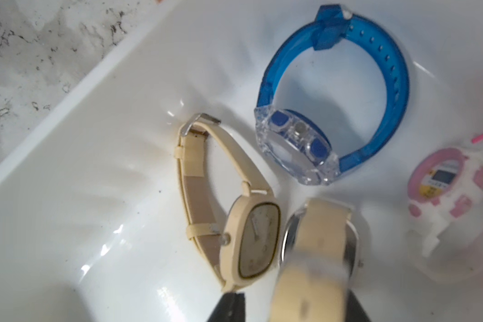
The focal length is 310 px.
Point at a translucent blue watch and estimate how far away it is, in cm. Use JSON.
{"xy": [292, 139], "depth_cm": 11.8}
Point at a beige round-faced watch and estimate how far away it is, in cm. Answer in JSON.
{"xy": [237, 247], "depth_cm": 11.5}
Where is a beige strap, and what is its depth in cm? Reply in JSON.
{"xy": [201, 231], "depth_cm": 13.4}
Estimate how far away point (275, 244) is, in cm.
13.5
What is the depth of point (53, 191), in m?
0.115
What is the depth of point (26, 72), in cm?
18.4
